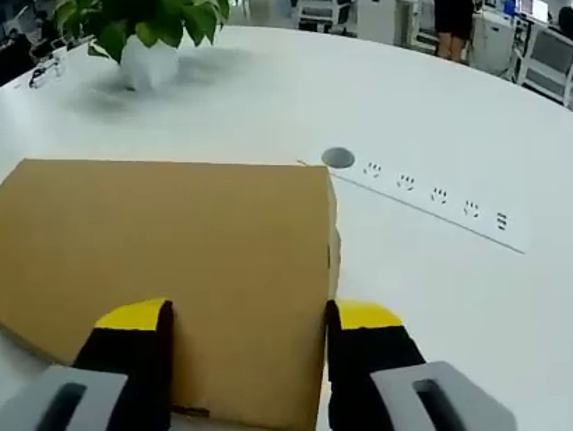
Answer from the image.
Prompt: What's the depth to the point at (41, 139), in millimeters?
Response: 419 millimeters

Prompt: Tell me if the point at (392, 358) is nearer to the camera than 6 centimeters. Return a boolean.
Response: false

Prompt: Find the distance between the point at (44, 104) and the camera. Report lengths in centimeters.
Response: 55.1 centimeters

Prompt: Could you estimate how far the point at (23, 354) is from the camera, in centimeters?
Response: 16.2 centimeters

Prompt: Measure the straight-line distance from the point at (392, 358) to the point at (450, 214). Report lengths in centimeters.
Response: 25.2 centimeters

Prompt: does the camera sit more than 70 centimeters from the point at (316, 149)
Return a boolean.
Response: false

